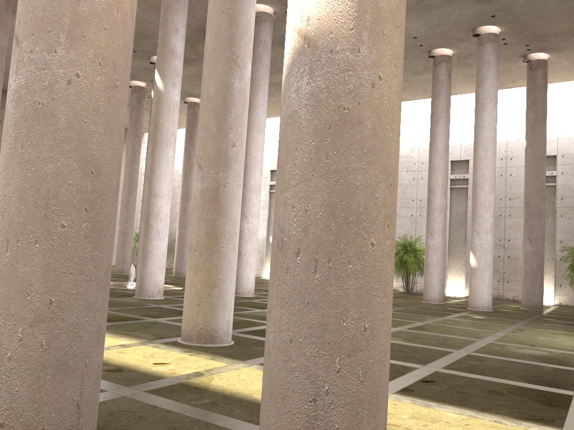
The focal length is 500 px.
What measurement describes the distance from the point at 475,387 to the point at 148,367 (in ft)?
12.9

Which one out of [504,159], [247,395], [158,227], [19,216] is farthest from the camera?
[504,159]

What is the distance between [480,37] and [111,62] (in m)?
18.4

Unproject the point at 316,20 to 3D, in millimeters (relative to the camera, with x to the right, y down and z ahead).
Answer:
(183, -1189, 3034)

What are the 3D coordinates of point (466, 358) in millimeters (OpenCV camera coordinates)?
(2852, 2289, 7915)

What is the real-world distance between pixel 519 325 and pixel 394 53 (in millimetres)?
12499

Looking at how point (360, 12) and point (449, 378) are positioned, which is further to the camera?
point (449, 378)

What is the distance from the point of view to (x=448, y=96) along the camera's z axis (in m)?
20.6

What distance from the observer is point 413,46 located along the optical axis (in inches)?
811

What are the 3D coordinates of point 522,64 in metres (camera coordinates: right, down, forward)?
(10.24, -6.58, 21.66)

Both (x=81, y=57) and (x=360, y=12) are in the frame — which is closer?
(x=360, y=12)

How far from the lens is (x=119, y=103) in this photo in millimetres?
3562

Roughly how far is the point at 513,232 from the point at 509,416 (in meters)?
22.4

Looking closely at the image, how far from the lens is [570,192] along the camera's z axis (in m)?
24.1

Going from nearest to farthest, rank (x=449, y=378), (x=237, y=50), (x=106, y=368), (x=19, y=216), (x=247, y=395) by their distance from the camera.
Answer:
(x=19, y=216) < (x=247, y=395) < (x=106, y=368) < (x=449, y=378) < (x=237, y=50)

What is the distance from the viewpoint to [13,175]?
10.6 ft

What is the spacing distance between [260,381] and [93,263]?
2.91 m

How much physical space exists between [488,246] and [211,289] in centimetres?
1326

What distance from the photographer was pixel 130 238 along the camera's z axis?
2663cm

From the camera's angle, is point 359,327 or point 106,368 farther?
point 106,368

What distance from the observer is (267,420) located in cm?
297

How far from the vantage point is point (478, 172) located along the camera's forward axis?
18.2 m

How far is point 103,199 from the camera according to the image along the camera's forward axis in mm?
3434
